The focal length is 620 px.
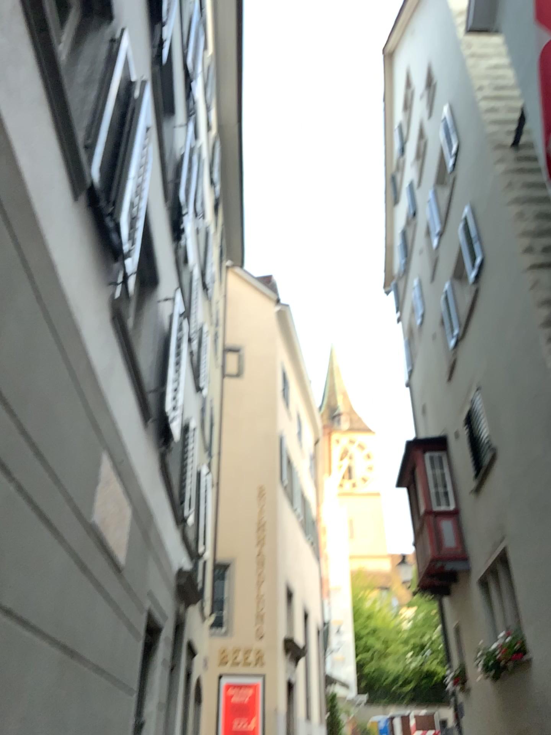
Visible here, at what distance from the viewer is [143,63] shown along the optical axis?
4.57 m

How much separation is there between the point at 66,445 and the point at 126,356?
4.66ft

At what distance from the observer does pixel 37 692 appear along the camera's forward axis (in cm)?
247

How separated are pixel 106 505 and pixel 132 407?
875mm

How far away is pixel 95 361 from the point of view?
338 centimetres

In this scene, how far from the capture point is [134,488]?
4398 millimetres

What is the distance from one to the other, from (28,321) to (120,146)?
1.70m

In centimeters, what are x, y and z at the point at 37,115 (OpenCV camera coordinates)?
(-92, -96, 238)

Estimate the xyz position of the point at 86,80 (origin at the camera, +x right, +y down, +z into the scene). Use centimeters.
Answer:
(-100, -150, 327)

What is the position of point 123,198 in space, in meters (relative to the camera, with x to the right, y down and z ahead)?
(-0.91, -1.00, 3.69)

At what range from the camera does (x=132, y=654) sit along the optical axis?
4398 millimetres

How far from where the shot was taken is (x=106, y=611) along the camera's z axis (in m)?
3.70

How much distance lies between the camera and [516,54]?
344cm

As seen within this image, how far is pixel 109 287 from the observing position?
3.67m

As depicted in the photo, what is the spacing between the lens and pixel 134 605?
445 centimetres
